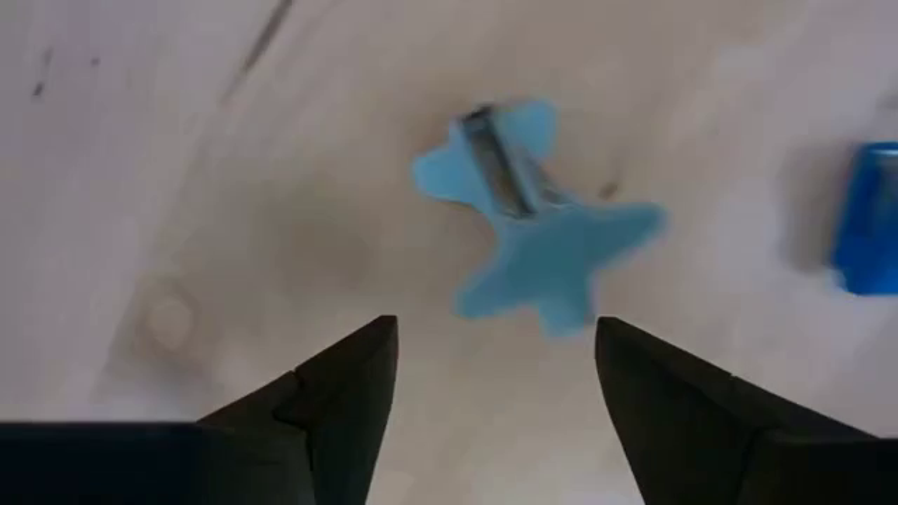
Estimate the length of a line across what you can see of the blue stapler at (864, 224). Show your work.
True size ≈ 4.3 cm
Endpoints: (864, 143), (864, 295)
Size in the image = 295 - 143 = 152 px
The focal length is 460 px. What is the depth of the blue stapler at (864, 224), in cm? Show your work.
Distance from the camera = focal length · true size / size in the image = 460 · 4.3 / 152 = 13.0 cm
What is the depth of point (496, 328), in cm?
12.9
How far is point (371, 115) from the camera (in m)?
0.110
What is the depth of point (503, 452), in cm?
14.2
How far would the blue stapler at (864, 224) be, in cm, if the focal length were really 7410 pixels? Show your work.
Distance from the camera = focal length · true size / size in the image = 7410 · 4.3 / 152 = 209.6 cm
